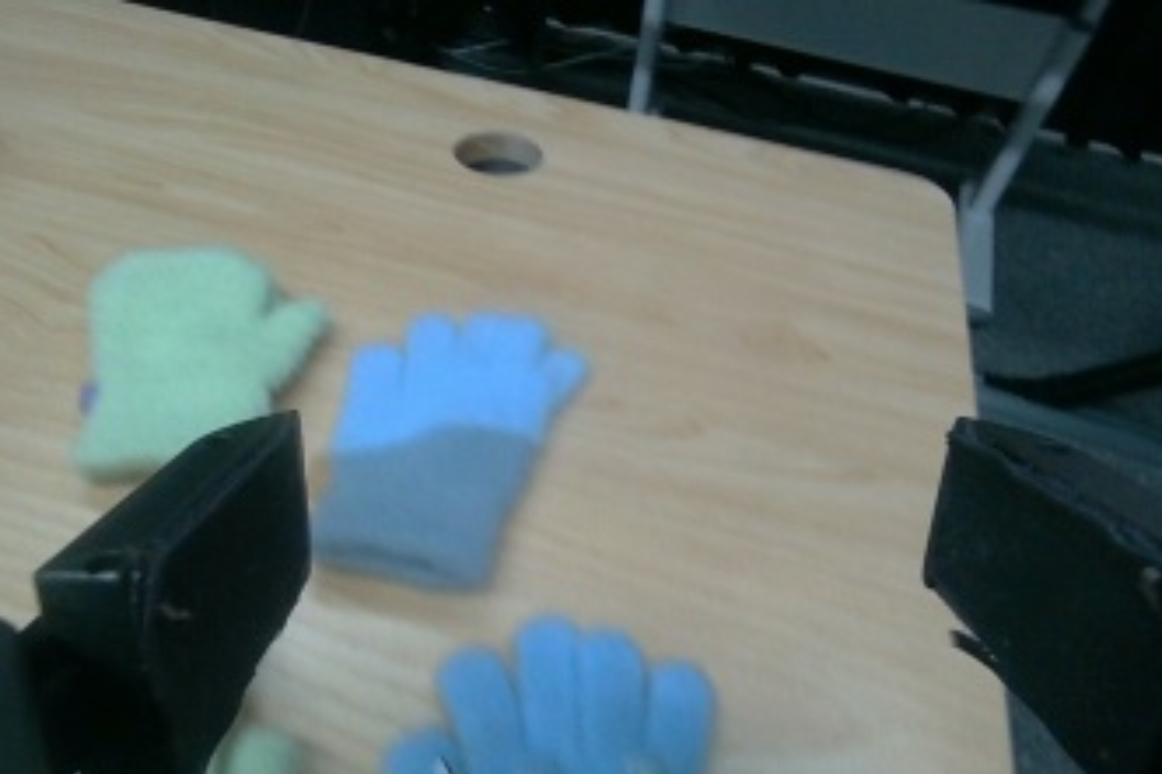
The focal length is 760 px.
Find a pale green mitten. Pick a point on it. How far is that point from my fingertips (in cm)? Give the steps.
Where the fingertips would meet: pixel (601, 464), depth ≈ 11.2 cm
Pale green mitten: pixel (204, 341), depth ≈ 27.6 cm
Forward = object depth - fingertip depth = 27.6 - 11.2 = 16.4 cm
Right of the fingertips ≈ -13.1 cm
Down from the fingertips ≈ -3.5 cm
Straight-line distance = √(forward² + right² + down²) = √(16.4² + (-13.1)² + (-3.5)²) = 21.3 cm
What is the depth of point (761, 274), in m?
0.365
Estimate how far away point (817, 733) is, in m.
0.214
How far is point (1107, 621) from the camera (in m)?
0.065
